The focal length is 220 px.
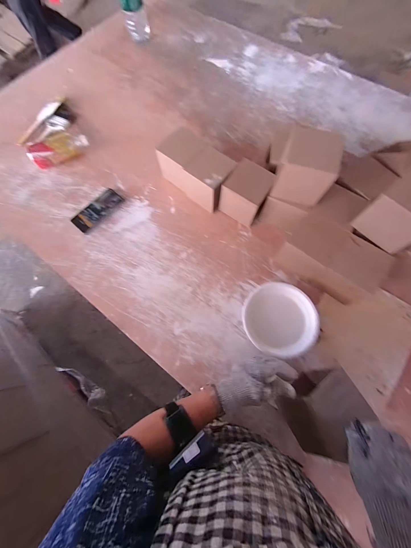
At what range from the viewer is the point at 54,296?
132.4cm

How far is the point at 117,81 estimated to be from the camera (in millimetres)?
882

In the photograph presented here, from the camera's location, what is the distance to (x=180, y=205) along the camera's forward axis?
68.4 centimetres

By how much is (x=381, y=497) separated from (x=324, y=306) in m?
0.395

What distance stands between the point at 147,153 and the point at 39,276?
117.0 centimetres

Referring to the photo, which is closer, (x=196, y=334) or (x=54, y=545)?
(x=54, y=545)

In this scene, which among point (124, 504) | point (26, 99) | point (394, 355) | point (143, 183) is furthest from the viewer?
point (26, 99)

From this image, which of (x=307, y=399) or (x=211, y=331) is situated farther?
(x=211, y=331)

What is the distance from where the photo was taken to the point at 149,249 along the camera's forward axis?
63.6 centimetres

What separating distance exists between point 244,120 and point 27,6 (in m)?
1.974

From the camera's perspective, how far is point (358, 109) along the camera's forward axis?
2.630 ft

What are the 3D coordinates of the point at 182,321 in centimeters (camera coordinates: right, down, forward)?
(-5.9, 12.5, 56.5)

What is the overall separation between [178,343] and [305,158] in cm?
54.2

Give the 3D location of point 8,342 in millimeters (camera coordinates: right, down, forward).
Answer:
(-979, 342, 1070)

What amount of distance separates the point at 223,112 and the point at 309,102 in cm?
33.4

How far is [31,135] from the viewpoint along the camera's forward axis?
2.535 ft

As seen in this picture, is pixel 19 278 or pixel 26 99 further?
pixel 19 278

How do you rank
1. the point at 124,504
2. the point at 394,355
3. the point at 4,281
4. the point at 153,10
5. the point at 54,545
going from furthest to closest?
1. the point at 4,281
2. the point at 153,10
3. the point at 394,355
4. the point at 124,504
5. the point at 54,545

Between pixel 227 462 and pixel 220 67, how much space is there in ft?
4.165

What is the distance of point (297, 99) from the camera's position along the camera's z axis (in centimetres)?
82.6

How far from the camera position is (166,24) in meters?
1.011

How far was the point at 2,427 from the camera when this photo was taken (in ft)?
2.178

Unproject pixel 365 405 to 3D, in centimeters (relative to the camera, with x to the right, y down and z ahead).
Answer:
(29.2, 24.1, 39.4)
